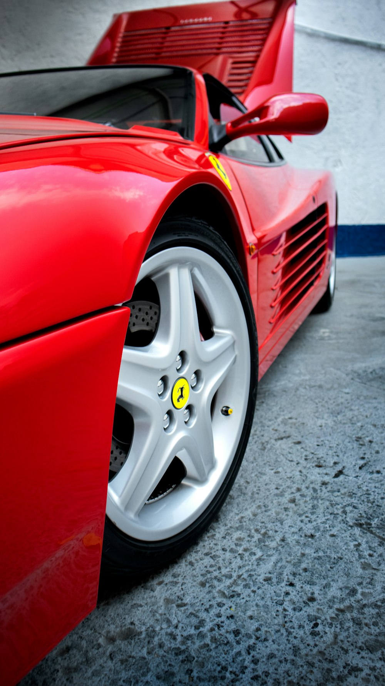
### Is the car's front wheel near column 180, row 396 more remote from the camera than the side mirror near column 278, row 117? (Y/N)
N

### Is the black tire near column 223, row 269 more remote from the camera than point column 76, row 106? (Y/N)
N

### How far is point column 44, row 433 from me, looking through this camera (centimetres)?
Maybe 84.8 centimetres.

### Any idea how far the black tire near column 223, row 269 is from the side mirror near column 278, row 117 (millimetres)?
Somewhere around 490 millimetres.

